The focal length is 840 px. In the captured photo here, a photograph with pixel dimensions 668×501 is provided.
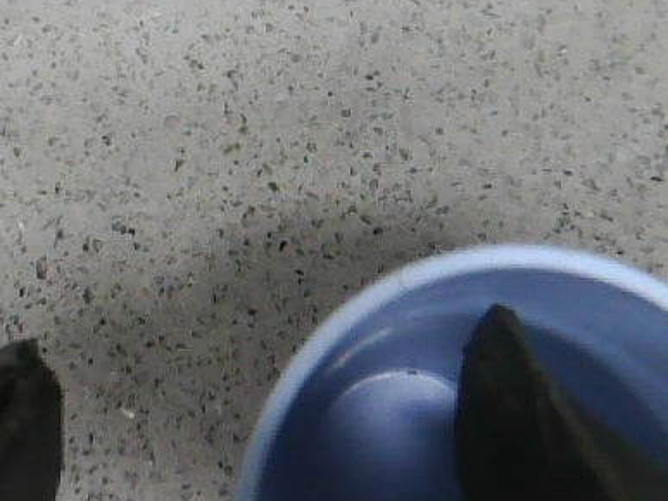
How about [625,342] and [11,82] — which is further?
[11,82]

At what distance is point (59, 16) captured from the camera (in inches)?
9.19

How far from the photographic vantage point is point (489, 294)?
0.465 ft

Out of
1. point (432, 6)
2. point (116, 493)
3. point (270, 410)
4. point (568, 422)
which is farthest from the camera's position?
point (432, 6)

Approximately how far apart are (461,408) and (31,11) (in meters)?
0.17

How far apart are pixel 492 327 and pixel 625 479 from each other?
0.03 m

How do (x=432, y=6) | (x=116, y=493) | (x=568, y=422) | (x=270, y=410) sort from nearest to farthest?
(x=568, y=422), (x=270, y=410), (x=116, y=493), (x=432, y=6)

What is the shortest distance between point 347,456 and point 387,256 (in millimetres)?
52

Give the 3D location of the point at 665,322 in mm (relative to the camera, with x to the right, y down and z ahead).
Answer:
(46, 10, 123)

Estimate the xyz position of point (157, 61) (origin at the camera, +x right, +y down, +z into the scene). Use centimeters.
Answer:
(-4.9, -5.3, 23.3)

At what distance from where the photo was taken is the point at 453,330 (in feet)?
0.62

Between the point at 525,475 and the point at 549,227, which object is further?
the point at 549,227

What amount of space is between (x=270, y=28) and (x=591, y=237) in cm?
10.5

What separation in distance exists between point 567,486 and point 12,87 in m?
0.19

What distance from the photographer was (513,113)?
0.24m

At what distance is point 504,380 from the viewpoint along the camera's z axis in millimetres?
109

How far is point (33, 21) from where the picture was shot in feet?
0.76

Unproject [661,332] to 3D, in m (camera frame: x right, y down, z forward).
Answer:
(0.047, 0.012, 0.126)

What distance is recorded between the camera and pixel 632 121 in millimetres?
238

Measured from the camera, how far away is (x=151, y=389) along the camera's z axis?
21.7cm

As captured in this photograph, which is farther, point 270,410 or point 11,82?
point 11,82

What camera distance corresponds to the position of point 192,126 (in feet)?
0.75
